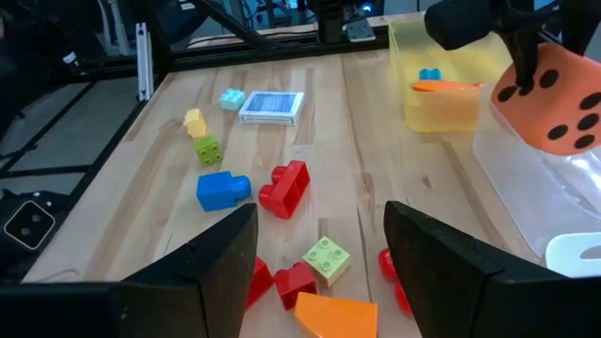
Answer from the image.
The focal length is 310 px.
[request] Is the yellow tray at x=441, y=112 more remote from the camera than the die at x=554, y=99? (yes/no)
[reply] yes
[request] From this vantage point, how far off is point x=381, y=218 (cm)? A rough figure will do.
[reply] 33
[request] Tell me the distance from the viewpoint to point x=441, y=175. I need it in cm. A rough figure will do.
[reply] 36
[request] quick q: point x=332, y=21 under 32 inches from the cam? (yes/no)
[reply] yes
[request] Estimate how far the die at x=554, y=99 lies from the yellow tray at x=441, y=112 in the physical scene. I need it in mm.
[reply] 140
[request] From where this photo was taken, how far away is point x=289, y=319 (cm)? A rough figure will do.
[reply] 26
